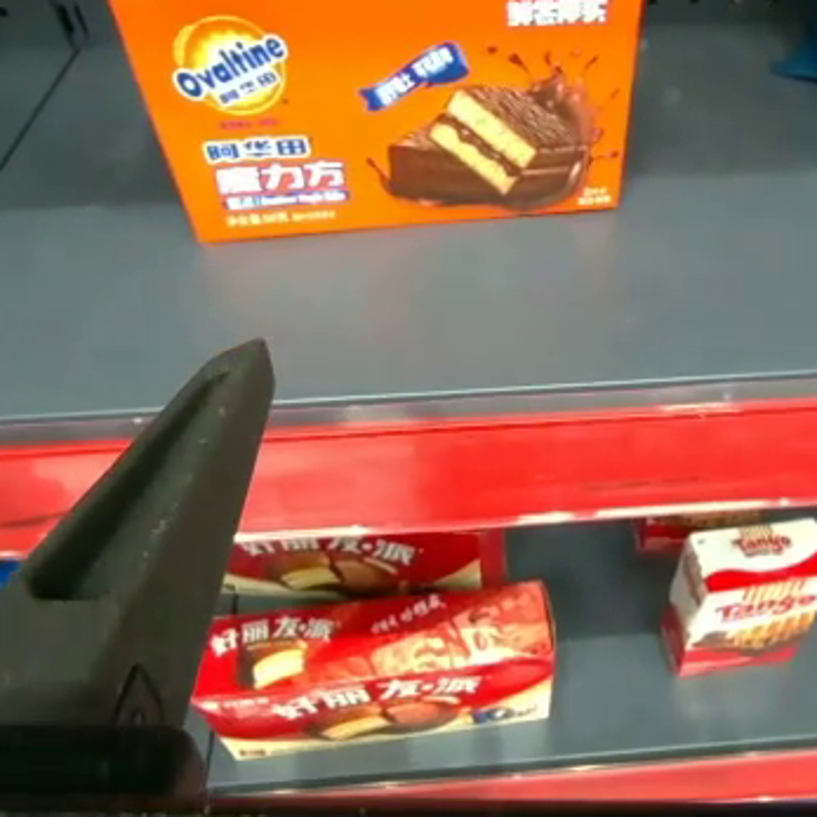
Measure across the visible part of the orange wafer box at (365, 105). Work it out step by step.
Actual size ≈ 17.4 cm
Edges: (149, 105), (627, 105)
Apparent size = 627 - 149 = 478 px
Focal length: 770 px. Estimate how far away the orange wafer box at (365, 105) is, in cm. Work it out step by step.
Depth = focal length × actual size / apparent size = 770 × 17.4 / 478 = 28.0 cm
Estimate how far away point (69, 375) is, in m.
0.265
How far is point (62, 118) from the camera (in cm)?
38.5
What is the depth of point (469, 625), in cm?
52.4
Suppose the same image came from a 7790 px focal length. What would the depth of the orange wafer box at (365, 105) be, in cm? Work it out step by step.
Depth = focal length × actual size / apparent size = 7790 × 17.4 / 478 = 283.6 cm
